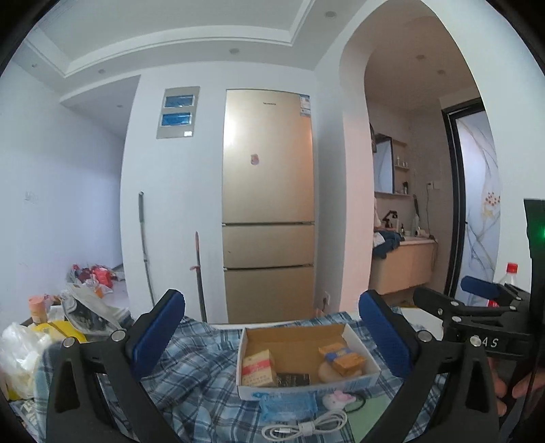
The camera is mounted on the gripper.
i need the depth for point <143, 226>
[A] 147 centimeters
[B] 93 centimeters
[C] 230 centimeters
A
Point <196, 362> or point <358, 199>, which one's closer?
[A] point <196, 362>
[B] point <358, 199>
A
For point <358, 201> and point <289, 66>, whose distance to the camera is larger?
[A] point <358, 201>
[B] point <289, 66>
B
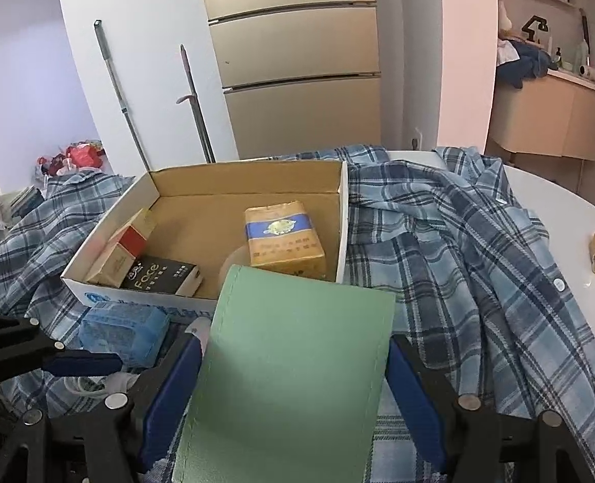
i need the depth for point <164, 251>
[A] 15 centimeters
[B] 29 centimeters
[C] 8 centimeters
B
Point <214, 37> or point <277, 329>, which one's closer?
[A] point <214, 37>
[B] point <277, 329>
B
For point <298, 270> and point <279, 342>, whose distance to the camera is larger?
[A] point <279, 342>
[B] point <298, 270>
B
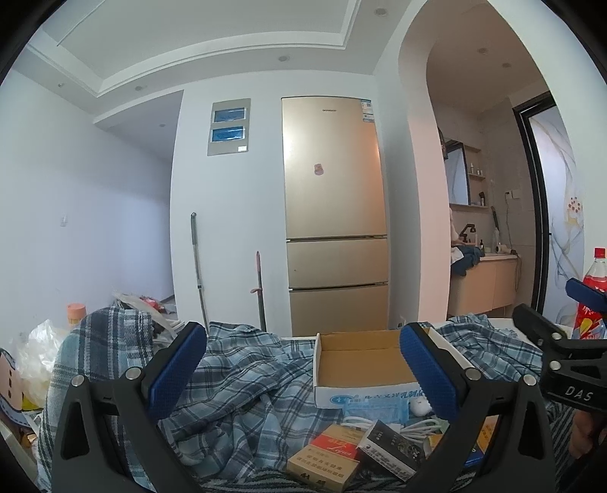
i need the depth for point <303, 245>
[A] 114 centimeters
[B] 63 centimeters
A
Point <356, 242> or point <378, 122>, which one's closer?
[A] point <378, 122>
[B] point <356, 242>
B
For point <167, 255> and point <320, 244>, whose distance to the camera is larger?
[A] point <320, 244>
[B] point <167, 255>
B
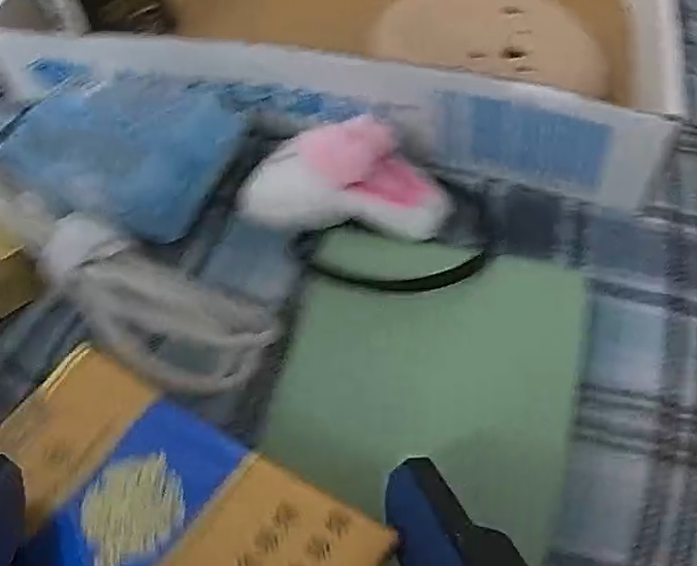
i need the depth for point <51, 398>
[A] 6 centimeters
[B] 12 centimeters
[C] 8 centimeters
B
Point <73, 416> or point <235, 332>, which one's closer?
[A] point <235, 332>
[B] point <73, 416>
B
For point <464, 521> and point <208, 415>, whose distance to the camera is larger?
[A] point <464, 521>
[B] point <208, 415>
B
